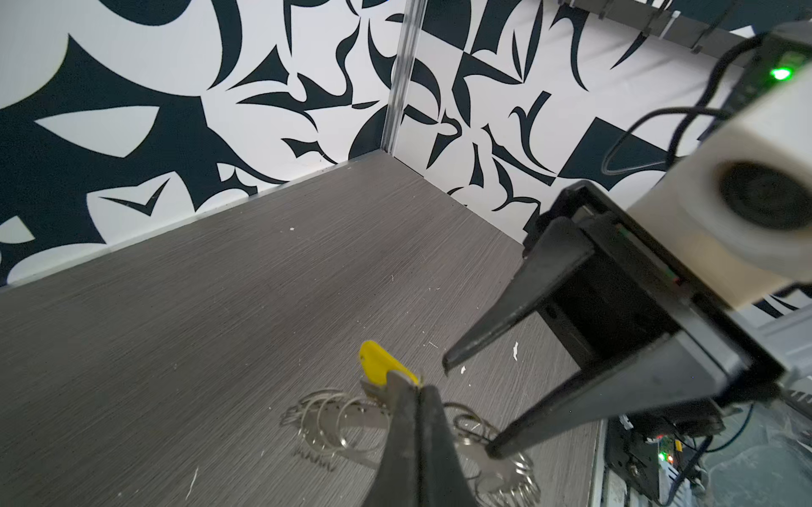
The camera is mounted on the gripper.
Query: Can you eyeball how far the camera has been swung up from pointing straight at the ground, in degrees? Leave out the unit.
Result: 46
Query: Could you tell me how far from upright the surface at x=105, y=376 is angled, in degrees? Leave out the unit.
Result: 90
